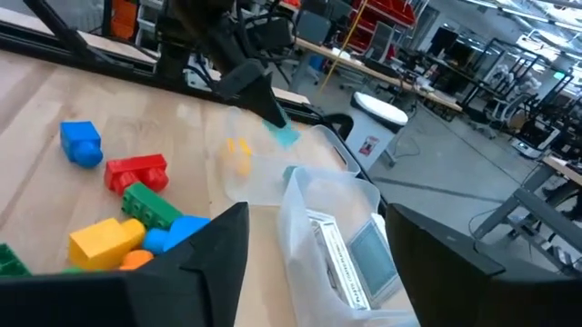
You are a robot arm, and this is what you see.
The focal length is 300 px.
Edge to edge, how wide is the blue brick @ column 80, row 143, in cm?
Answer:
4.4 centimeters
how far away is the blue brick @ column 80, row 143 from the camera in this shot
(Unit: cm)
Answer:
33.7 centimeters
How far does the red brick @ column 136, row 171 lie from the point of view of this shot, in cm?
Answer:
34.1 centimeters
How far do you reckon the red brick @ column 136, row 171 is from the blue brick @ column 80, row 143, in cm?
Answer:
7.2 centimeters
